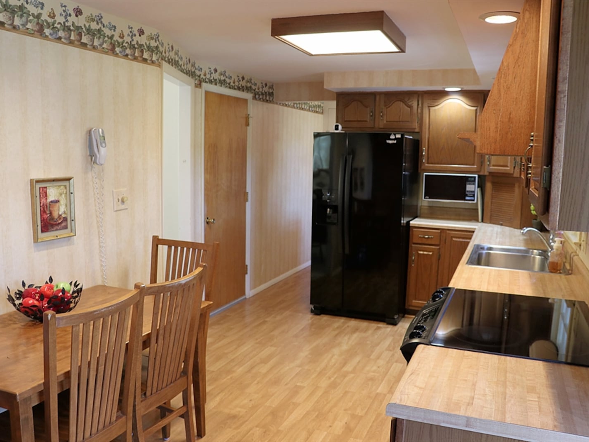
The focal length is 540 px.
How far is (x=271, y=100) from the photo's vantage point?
5.69 meters

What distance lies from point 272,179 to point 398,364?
2716 mm

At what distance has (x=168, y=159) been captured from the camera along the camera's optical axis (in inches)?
180

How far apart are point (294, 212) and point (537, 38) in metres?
5.01

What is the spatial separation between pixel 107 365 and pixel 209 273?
3.63 feet

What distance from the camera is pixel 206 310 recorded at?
2.80m

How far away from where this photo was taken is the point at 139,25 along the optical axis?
3.26m

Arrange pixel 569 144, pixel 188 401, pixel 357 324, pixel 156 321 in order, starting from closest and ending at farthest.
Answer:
1. pixel 569 144
2. pixel 156 321
3. pixel 188 401
4. pixel 357 324

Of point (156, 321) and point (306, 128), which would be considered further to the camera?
point (306, 128)

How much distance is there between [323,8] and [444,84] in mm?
2145

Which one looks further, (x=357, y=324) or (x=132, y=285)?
(x=357, y=324)

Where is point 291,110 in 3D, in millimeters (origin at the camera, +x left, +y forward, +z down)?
(39, 6317, -1288)

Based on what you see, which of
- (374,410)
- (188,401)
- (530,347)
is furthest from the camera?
(374,410)

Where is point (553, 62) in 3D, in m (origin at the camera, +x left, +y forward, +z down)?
(-0.58, 1.21, -0.36)

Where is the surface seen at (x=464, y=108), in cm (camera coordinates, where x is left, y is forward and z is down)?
(-156, 492, -103)

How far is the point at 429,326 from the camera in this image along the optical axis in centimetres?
202

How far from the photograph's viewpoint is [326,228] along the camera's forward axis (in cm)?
497

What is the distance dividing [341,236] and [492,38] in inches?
100

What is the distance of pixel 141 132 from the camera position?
337cm

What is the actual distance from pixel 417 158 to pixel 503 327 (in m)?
3.26

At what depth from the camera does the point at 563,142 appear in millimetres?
1153

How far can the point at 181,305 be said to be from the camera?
94.2 inches

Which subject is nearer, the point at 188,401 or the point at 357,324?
the point at 188,401
